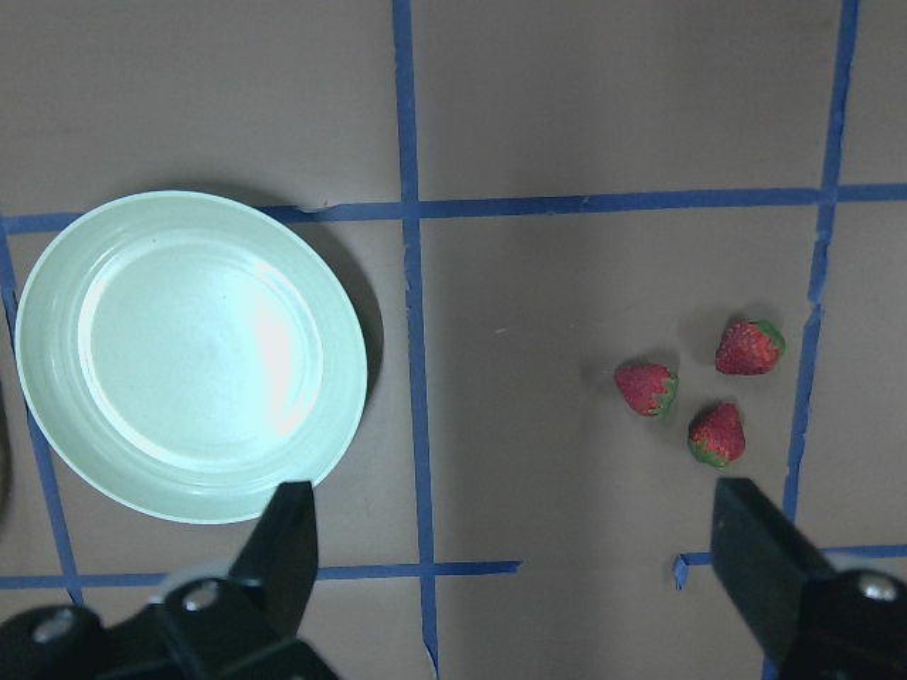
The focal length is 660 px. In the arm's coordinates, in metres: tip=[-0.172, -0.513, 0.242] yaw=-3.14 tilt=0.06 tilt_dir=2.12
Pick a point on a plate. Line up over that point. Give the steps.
Plate: at (190, 347)
Where the gripper would land: (481, 300)
Offset right in the image ≈ -0.173 m
Offset up in the image ≈ -0.024 m
Image right, in the arm's axes = (cos(yaw), sin(yaw)) = (cos(-3.14), sin(-3.14)) = (-1.000, -0.002)
Image up, in the arm's axes = (-sin(yaw), cos(yaw)) = (0.002, -1.000)
Move = offset right · image right + offset up · image up = -0.173 · (-1.000, -0.002) + (-0.024) · (0.002, -1.000) = (0.173, 0.024) m
Target = tip + move = (-0.172, -0.513) + (0.173, 0.024) = (0.001, -0.489) m
Length of the move = √(0.173² + 0.024²) = 0.175 m
Lined up before moving (within 0.02 m)? 0.175 ≥ 0.02, so no
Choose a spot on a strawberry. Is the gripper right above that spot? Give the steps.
Strawberry: at (751, 347)
Where the gripper would land: (481, 300)
Offset right in the image ≈ 0.152 m
Offset up in the image ≈ -0.025 m
Image right, in the arm's axes = (cos(yaw), sin(yaw)) = (cos(-3.14), sin(-3.14)) = (-1.000, -0.002)
Image up, in the arm's axes = (-sin(yaw), cos(yaw)) = (0.002, -1.000)
Move = offset right · image right + offset up · image up = 0.152 · (-1.000, -0.002) + (-0.025) · (0.002, -1.000) = (-0.152, 0.025) m
Target = tip + move = (-0.172, -0.513) + (-0.152, 0.025) = (-0.324, -0.488) m
Length of the move = √((-0.152)² + 0.025²) = 0.154 m
Lined up (within 0.02 m)? 0.154 ≥ 0.02, so no
